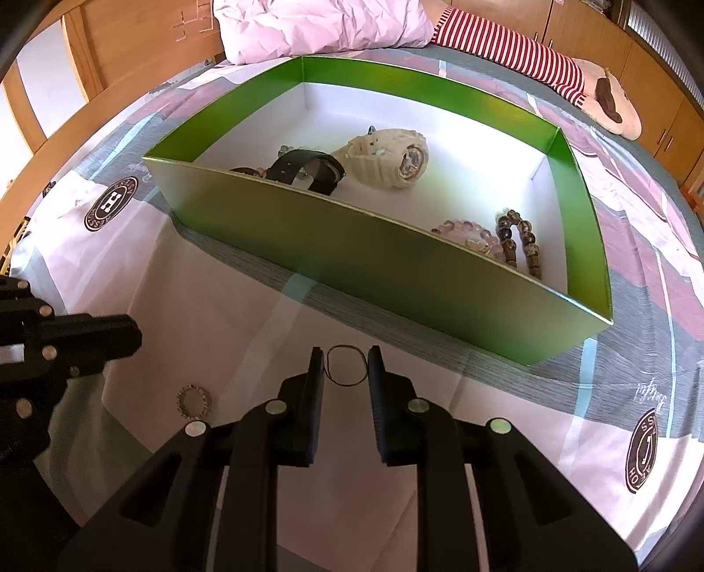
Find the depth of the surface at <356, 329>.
It's about 0.150 m away.
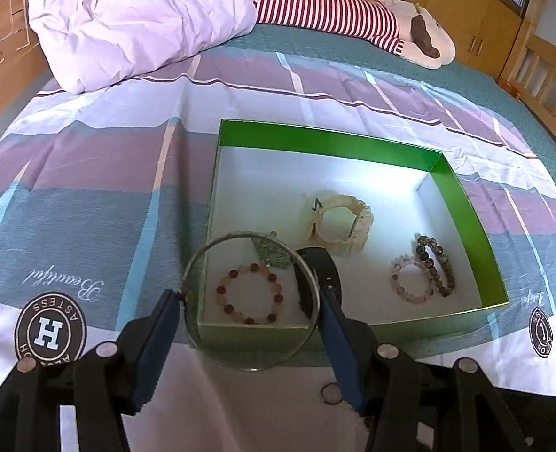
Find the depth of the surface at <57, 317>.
It's about 0.193 m away.
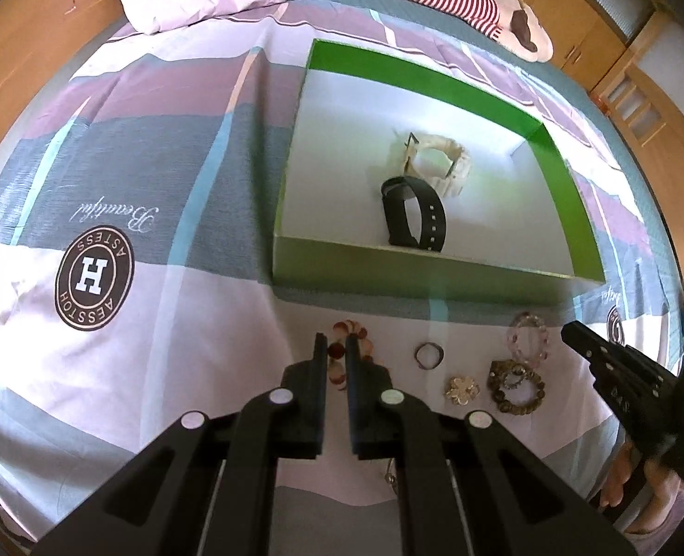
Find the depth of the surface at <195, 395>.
It's about 0.148 m away.
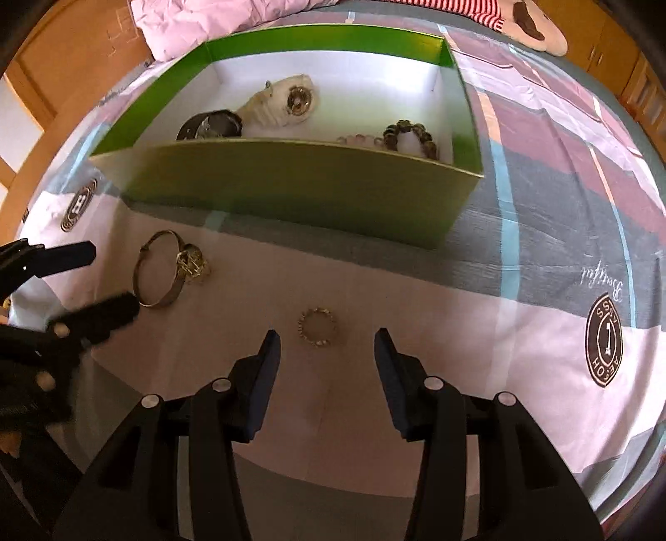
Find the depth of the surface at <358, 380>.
It's about 0.131 m away.
